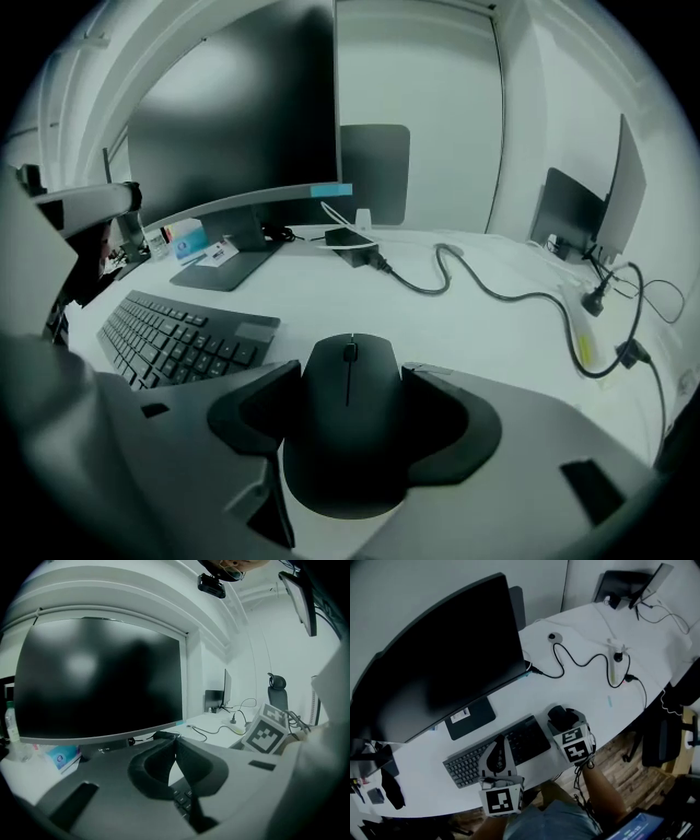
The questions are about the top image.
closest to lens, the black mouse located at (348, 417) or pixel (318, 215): The black mouse located at (348, 417)
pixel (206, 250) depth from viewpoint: 264 millimeters
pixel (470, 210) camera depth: 551 millimeters
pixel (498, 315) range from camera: 157 millimeters
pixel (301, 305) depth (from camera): 192 millimeters
